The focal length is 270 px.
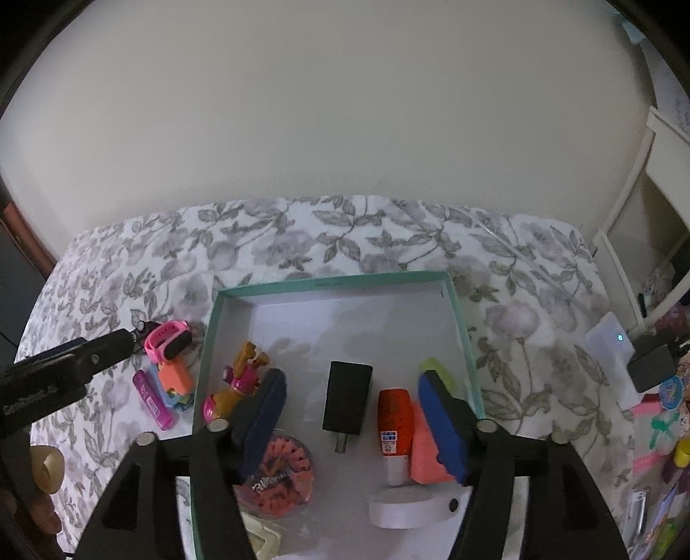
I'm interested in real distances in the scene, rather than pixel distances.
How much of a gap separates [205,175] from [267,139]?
141mm

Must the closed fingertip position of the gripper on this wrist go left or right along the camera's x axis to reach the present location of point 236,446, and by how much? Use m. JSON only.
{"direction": "left", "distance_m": 0.035}

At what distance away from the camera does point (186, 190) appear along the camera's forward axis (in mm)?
391

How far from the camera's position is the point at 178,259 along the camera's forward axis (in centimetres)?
32.5

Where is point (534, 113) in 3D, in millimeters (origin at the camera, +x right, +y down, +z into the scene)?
(241, -248, 214)

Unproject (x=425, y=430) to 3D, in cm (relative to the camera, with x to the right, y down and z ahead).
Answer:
(5.5, 9.3, 17.2)

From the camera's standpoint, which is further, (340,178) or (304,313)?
(340,178)

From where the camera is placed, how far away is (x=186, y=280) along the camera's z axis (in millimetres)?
293

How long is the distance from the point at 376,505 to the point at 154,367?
246mm

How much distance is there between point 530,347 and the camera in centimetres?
21.9

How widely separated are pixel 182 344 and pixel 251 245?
153 millimetres

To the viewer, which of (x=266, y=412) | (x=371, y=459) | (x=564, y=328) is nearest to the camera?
(x=266, y=412)

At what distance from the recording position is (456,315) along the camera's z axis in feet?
0.720

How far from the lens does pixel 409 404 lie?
0.185m

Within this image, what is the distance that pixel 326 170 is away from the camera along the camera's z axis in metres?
0.348

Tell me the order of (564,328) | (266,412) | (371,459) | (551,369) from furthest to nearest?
(564,328)
(551,369)
(371,459)
(266,412)

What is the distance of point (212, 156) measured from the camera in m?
0.337

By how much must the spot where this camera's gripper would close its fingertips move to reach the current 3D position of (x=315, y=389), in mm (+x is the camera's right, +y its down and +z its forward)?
(-30, 37, 87)

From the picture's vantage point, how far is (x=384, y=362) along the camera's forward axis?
0.225 meters

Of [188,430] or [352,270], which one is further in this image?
[352,270]

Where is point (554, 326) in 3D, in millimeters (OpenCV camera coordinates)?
(225, 25, 227)

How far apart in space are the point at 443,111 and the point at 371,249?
0.677ft

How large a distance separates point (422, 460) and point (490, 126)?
37.8 centimetres

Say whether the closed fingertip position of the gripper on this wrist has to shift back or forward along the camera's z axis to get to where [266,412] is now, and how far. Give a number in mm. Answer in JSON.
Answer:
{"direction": "back", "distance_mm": 43}

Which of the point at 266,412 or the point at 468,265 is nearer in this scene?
the point at 266,412

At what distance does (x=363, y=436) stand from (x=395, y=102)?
14.28 inches

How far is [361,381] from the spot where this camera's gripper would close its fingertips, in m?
0.052
